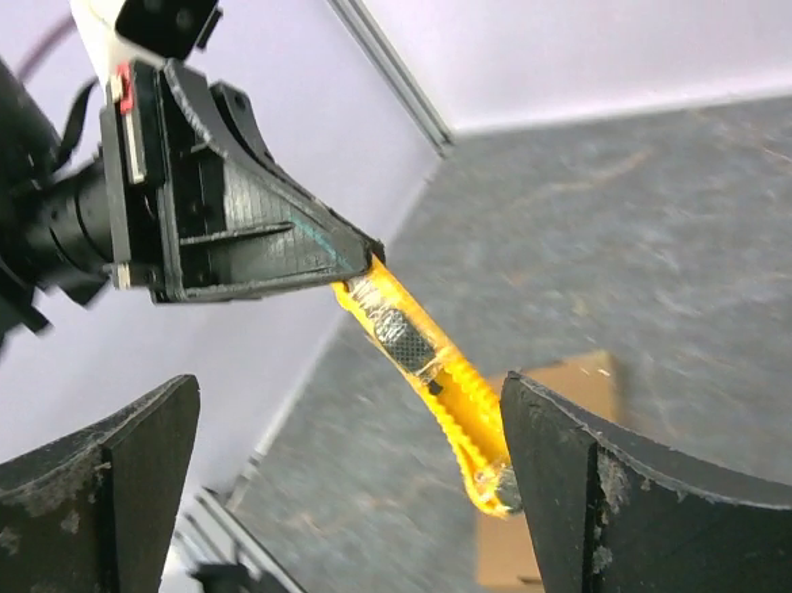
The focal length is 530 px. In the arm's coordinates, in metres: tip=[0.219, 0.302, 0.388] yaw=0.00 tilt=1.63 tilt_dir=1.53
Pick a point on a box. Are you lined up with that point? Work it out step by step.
Box: at (508, 569)
Where the gripper would land, going straight down: (475, 488)
Gap right in the picture ≈ -0.099 m (measured parallel to the ground, though from here the point appears right of the landing spot)
Gap up in the picture ≈ 0.062 m (measured parallel to the ground, though from here the point appears below the landing spot)
Picture right, in the arm's axes = (cos(yaw), sin(yaw)) = (cos(0.00), sin(0.00)) = (1.000, 0.000)
Picture up, in the arm's axes = (-sin(yaw), cos(yaw)) = (0.000, 1.000)
Move = gap right · picture right + gap up · picture up = -0.099 · (1.000, 0.000) + 0.062 · (0.000, 1.000) = (-0.099, 0.062) m
Goal = tip + move = (0.219, 0.302) + (-0.099, 0.062) = (0.120, 0.364) m
Length of the move = √((-0.099)² + 0.062²) = 0.117 m
Lined up (within 0.02 m)? 0.117 ≥ 0.02, so no
